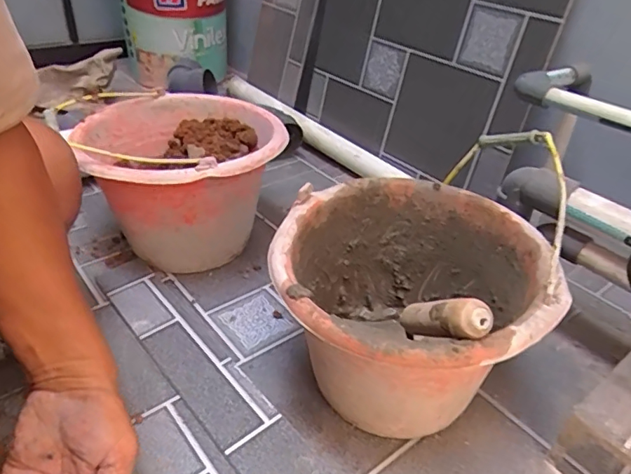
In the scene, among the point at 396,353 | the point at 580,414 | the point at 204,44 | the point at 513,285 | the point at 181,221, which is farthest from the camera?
the point at 204,44

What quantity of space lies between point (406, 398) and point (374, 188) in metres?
0.25

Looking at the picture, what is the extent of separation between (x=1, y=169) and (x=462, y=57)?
70.9 cm

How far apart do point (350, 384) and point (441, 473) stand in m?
0.14

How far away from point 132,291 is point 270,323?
19.7 centimetres

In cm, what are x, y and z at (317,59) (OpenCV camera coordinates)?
(0.4, -38.6, 110.9)

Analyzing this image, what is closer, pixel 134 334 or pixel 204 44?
pixel 134 334

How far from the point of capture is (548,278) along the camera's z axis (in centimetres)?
47.1

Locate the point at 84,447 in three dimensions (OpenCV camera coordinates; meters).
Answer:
(-0.181, 0.165, 0.397)

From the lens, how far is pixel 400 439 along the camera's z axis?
0.55 meters

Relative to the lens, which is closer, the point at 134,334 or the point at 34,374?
the point at 34,374

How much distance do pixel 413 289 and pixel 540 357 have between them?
183 millimetres

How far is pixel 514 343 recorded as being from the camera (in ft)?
1.36

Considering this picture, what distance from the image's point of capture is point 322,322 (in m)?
0.42

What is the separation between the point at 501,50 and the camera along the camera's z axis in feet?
2.66

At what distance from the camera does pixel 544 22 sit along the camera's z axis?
816 mm

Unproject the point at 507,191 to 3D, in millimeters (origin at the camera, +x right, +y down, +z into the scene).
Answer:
(250, -60, 661)

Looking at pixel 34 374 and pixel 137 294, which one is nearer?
pixel 34 374

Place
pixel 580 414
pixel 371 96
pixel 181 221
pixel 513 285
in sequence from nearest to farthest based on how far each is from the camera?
pixel 580 414 → pixel 513 285 → pixel 181 221 → pixel 371 96

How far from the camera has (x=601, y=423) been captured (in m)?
0.48

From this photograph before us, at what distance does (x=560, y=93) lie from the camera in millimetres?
604

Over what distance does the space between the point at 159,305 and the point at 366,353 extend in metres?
0.37

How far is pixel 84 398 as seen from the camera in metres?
0.41
